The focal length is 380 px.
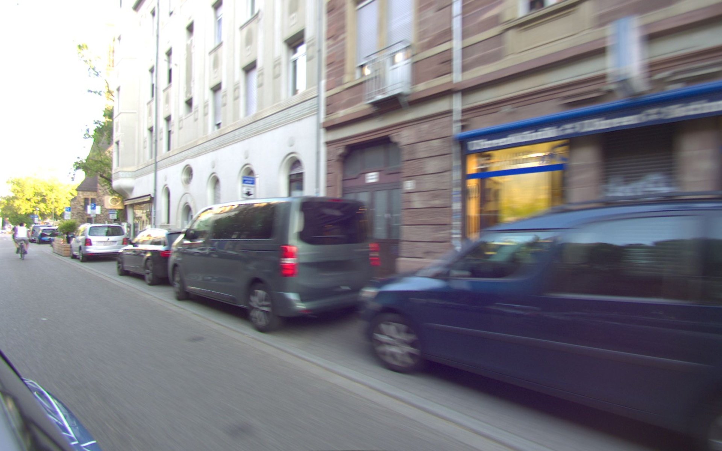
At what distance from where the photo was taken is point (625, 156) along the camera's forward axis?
18.9 ft

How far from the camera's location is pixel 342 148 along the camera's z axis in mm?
9986

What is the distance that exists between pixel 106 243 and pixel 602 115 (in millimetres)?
18108

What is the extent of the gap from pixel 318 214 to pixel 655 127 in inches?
200

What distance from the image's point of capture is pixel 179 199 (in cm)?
1891

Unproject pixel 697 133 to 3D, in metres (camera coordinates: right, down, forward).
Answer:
(4.57, -1.18, 5.00)

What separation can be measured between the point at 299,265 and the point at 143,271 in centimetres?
849

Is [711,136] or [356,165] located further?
[356,165]

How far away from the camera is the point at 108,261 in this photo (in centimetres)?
1656

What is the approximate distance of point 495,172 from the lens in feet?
23.3

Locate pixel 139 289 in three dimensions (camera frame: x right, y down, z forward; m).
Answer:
(-5.12, 1.50, 8.90)

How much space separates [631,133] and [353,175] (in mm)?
6038

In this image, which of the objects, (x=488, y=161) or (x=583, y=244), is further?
(x=488, y=161)

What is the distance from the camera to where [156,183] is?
2163 cm

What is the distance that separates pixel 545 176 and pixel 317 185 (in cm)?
607

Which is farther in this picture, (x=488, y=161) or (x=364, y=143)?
(x=364, y=143)

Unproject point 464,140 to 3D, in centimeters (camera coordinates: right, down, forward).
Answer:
(218, -162, 751)

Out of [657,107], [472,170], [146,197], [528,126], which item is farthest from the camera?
[146,197]

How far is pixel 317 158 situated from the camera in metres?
10.9

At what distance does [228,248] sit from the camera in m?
5.96

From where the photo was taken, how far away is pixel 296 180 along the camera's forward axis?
12.1 meters

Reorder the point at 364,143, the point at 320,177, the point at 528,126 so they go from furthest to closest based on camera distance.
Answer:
the point at 320,177 > the point at 364,143 > the point at 528,126

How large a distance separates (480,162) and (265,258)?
4608 millimetres
